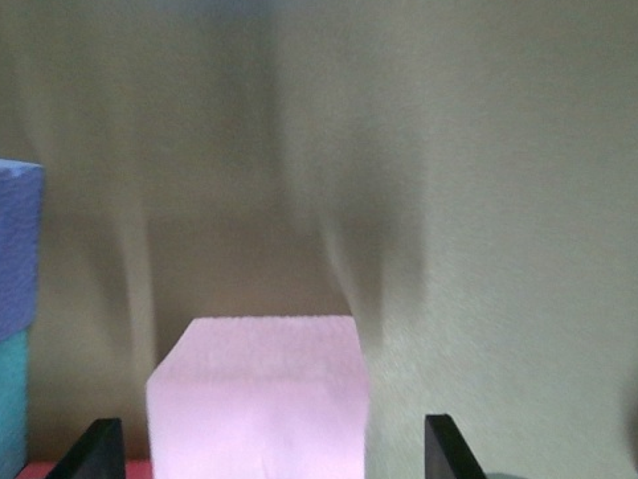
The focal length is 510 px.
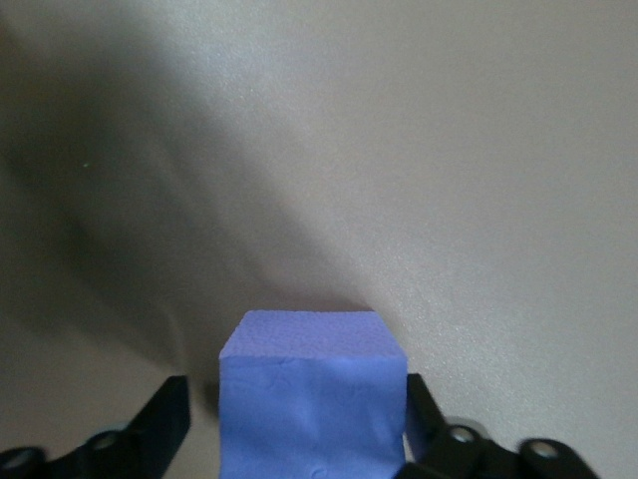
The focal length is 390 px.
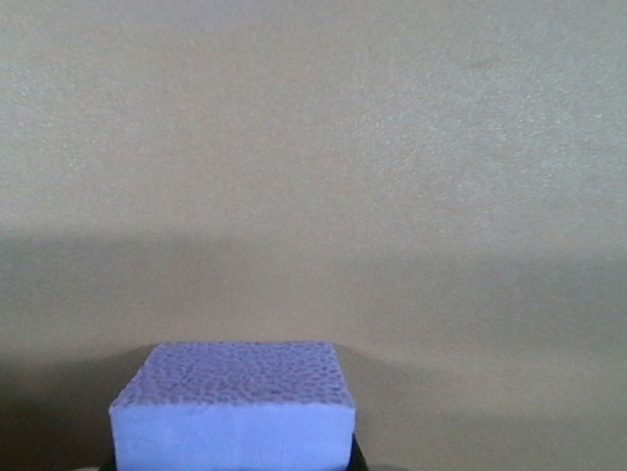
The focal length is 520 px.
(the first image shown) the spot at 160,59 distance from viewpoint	178 mm
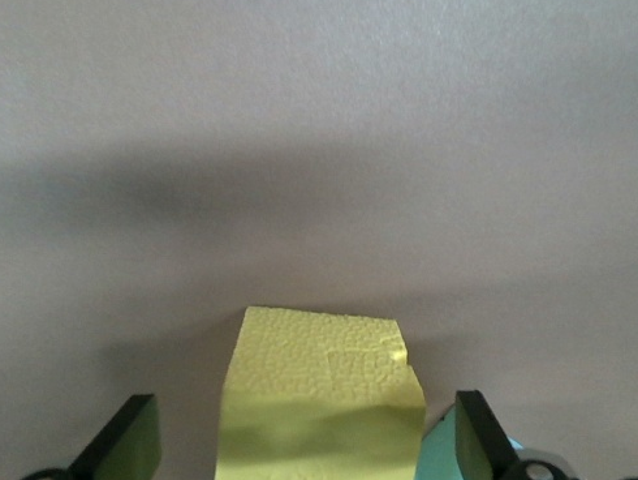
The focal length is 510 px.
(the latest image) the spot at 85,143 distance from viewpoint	176 mm
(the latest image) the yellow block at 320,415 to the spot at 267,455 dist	18 mm
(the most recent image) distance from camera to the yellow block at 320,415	139 mm
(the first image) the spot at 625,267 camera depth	193 mm
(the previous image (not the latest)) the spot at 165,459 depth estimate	115 mm
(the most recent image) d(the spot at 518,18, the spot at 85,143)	156 mm
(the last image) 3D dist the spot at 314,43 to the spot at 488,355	135 mm
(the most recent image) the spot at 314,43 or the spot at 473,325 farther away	the spot at 473,325
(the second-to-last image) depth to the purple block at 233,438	116 mm
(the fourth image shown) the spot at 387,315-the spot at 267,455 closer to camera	the spot at 267,455
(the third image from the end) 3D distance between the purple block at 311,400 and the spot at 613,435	162 mm
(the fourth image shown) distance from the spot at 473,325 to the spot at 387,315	34 mm
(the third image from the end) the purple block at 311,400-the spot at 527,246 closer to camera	the purple block at 311,400
